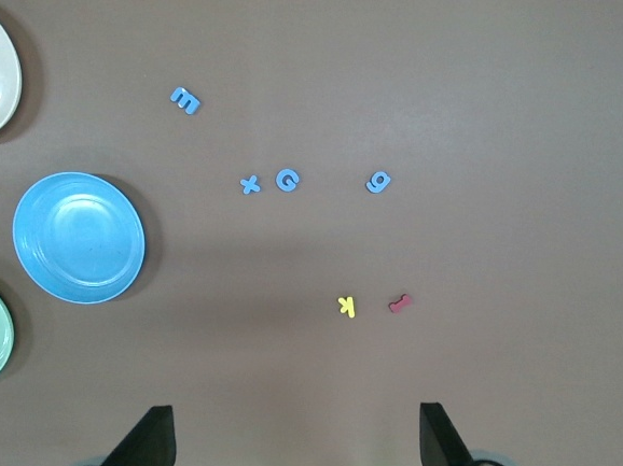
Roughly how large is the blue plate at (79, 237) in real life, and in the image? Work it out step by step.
True span ~ 19.7 cm
Opposite edges: (78, 172), (78, 302)
Span in the image = 302 - 172 = 130 px
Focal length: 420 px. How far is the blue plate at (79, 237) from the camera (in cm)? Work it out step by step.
Depth = focal length * true span / span in the image = 420 * 19.7 / 130 = 63.6 cm
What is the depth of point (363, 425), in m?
0.689
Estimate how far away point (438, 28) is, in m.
0.567
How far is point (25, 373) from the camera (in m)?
0.688
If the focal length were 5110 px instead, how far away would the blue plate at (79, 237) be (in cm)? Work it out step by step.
Depth = focal length * true span / span in the image = 5110 * 19.7 / 130 = 774.4 cm
